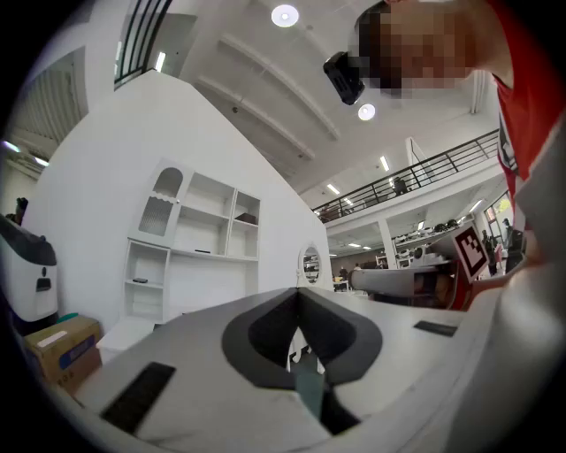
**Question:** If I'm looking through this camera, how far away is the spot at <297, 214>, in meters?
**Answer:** That's 2.14 metres.

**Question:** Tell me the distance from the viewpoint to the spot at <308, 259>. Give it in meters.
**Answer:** Somewhere near 1.97 metres.

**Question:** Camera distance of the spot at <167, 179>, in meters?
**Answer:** That's 0.74 metres.

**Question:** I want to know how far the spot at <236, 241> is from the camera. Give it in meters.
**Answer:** The camera is 1.24 metres from the spot at <236, 241>.

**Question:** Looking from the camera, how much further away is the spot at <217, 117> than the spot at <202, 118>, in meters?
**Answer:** 0.20 metres more distance.

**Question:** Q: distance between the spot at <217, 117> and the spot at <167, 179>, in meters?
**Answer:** About 1.45 metres apart.

